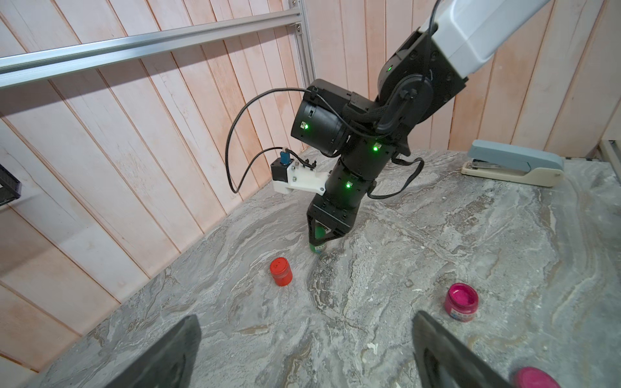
Relative to the gripper, the pink lid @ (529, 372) is on the right.
For the pink jar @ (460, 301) to be centred across the width of the image, it must move to the left.
The vertical direction in the picture that takes the pink jar to the pink lid is down.
